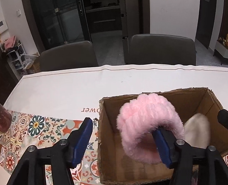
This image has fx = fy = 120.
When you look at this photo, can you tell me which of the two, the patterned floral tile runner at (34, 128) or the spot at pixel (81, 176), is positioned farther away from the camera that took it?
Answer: patterned floral tile runner at (34, 128)
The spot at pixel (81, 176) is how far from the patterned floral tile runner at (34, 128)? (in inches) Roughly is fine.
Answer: 10
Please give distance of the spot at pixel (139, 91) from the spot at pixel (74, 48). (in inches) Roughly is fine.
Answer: 16
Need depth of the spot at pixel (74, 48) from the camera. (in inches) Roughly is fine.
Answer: 22
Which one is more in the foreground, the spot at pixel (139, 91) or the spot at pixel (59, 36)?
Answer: spot at pixel (139, 91)
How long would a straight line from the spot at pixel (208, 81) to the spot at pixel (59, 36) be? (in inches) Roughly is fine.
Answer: 68
